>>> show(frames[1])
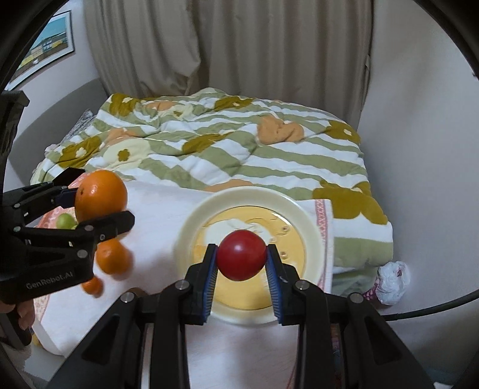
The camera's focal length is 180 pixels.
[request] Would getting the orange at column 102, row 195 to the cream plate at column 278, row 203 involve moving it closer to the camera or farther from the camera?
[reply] farther
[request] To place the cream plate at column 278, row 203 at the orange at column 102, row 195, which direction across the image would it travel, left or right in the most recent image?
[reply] left
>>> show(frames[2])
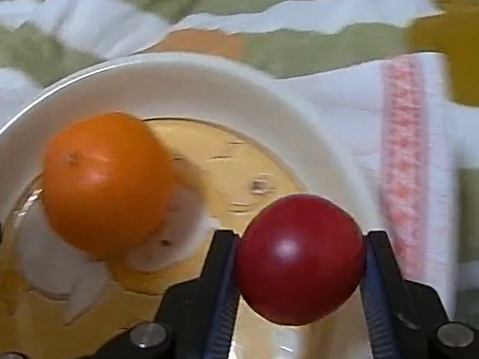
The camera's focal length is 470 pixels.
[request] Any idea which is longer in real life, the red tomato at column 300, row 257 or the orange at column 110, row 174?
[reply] orange
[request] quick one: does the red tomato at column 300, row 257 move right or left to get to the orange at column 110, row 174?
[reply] left
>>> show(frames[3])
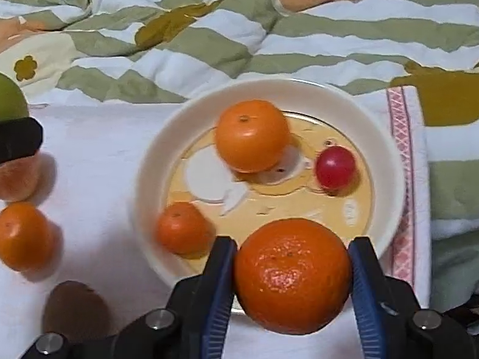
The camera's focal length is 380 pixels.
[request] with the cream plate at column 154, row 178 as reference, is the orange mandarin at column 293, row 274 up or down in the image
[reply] down
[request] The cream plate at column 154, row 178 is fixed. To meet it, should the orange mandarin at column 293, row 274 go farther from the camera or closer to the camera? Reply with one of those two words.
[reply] farther
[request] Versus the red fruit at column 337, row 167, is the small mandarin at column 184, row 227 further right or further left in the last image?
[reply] left
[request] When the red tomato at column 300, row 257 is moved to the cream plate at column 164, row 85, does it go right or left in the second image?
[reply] left
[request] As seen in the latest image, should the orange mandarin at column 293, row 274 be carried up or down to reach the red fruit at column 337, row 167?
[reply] up
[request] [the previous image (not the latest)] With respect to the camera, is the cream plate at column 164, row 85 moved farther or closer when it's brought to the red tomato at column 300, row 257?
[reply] closer
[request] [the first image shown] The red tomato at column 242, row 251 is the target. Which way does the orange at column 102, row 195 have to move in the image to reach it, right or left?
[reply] right
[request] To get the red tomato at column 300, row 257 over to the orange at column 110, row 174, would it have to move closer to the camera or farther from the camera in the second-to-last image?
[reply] farther
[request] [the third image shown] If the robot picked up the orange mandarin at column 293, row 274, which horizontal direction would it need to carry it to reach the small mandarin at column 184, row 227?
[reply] left
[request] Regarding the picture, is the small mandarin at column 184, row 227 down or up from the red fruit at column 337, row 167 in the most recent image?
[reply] down
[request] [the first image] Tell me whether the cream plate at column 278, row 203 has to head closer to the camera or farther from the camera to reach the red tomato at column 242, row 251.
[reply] closer
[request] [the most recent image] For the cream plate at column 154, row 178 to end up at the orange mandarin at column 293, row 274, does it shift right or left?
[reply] right
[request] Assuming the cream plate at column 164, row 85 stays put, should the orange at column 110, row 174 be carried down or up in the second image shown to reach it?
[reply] up
